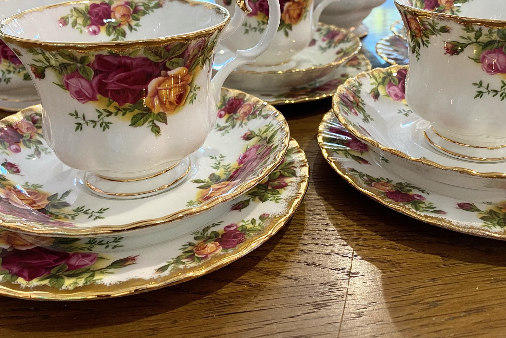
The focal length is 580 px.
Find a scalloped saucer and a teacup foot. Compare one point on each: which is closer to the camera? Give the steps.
Scalloped saucer: pixel (300, 66), depth ≈ 38.0 cm
Teacup foot: pixel (139, 183), depth ≈ 26.3 cm
Comparison: 26.3 < 38.0
Closer: teacup foot
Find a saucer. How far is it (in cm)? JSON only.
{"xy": [400, 53], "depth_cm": 40.5}
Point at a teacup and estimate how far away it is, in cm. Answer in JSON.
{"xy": [129, 80], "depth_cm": 24.2}
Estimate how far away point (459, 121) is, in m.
0.272
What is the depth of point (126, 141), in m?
0.250
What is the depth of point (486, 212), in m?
0.248
